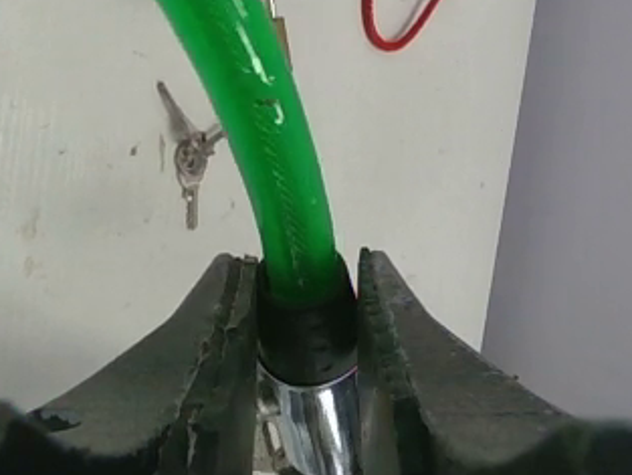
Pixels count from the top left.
What depth does the camera see the spot at (511,243) at in mm? Answer in a sentence.

That's 777 mm.

How far away from the viewer does the spot at (13,195) sit in mm? Answer in a sentence.

The depth is 255 mm.

Next: the spot at (342,281) or the spot at (626,69), which is closer to the camera? Answer in a sentence.

The spot at (342,281) is closer to the camera.

Find the distance between the spot at (447,249) and the camera. Answer in mm. Answer in a sentence.

That's 621 mm.

Depth to the spot at (564,407), please. Answer in mm. Tell me briefly.

761 mm, roughly.

